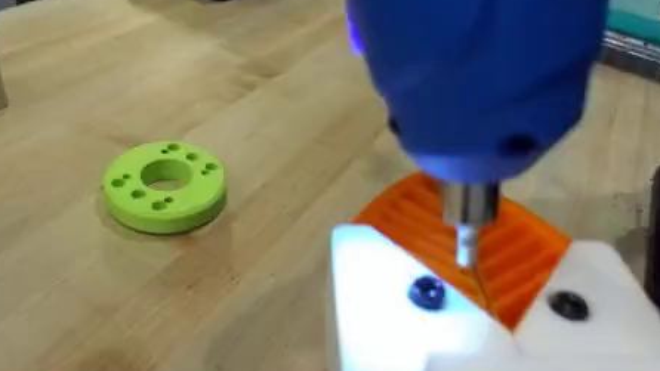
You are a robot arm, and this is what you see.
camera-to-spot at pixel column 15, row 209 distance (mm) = 371
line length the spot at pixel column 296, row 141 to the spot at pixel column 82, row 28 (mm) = 300
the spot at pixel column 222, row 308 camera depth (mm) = 338
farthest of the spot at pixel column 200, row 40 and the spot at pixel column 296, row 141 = spot at pixel column 200, row 40
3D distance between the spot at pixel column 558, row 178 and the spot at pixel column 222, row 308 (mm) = 343
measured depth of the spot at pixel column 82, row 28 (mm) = 589
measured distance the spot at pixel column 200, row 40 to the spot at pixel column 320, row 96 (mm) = 167
